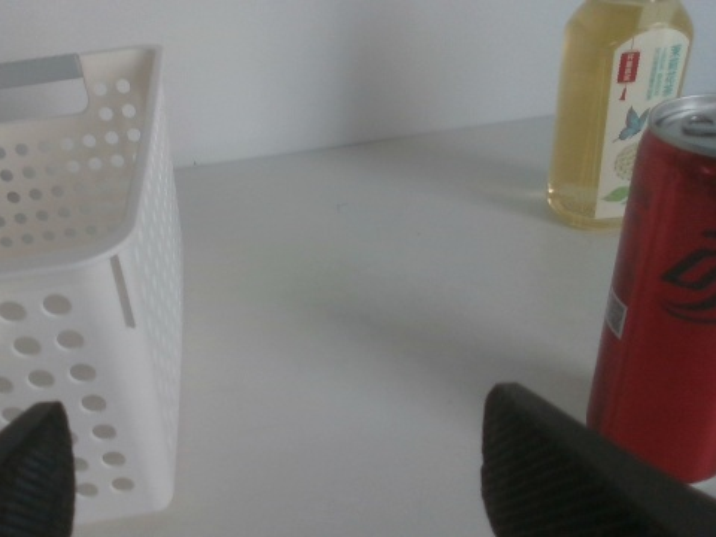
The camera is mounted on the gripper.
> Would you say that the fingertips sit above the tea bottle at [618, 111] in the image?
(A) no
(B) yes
A
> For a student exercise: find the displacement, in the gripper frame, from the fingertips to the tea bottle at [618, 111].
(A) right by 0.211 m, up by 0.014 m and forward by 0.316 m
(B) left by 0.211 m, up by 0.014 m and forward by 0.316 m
A
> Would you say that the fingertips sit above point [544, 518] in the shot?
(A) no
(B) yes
B
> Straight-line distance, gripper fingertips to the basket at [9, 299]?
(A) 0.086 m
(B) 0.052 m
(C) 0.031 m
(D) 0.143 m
D
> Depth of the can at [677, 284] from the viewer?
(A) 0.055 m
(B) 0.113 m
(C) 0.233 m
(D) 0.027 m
C
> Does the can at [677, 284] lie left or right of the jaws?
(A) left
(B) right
B
